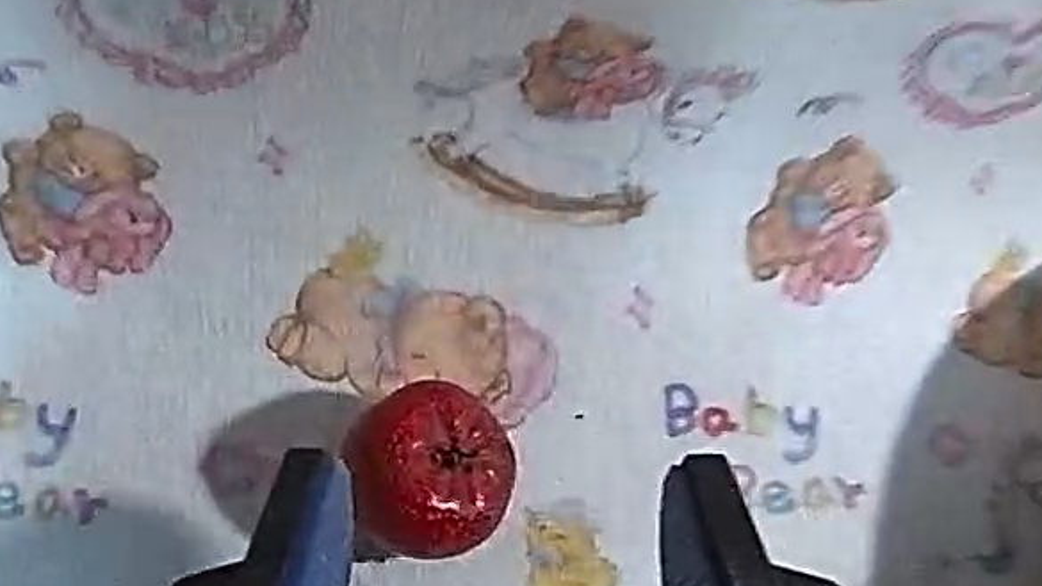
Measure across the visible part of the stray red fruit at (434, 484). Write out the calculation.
Real span: about 2.7 cm
Endpoints: (415, 382), (449, 558)
Span in pixels = sqrt((449 - 415)^2 + (558 - 382)^2) = 179 px
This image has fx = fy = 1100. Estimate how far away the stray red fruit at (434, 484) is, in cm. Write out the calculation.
Distance from the camera = focal length * real span / span in pixels = 1100 * 2.7 / 179 = 16.6 cm
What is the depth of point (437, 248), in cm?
18.7
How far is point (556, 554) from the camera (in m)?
0.173
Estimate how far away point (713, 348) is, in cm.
19.5
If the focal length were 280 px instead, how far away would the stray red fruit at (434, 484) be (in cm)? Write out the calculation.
Distance from the camera = focal length * real span / span in pixels = 280 * 2.7 / 179 = 4.2 cm
